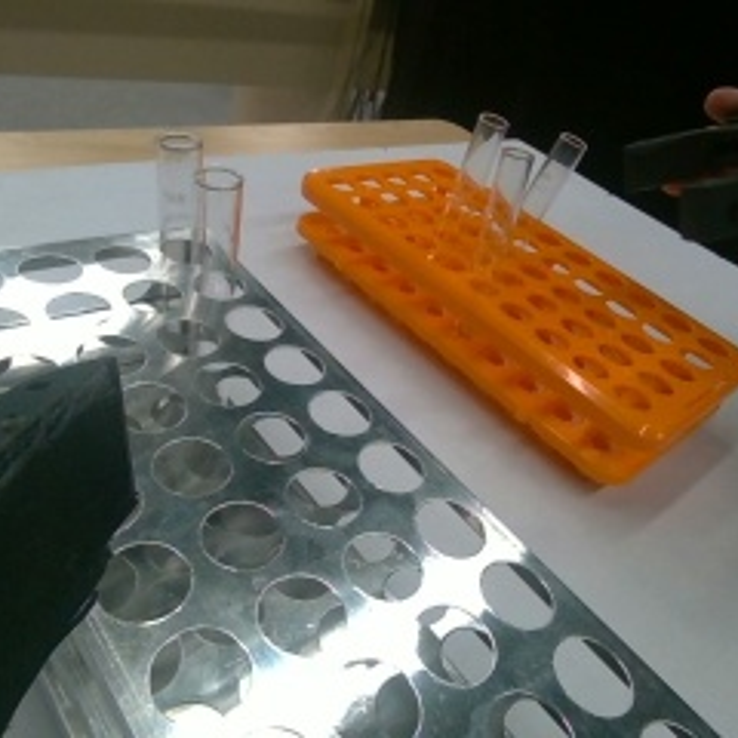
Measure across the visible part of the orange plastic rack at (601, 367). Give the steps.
Physical size ~ 24.0 cm
Edge pixels: (306, 181), (691, 430)
Apparent size = sqrt((691 - 306)**2 + (430 - 181)**2) = 459 px
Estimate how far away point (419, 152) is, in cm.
60.6
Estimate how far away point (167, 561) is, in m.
0.14
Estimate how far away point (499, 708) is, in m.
0.14
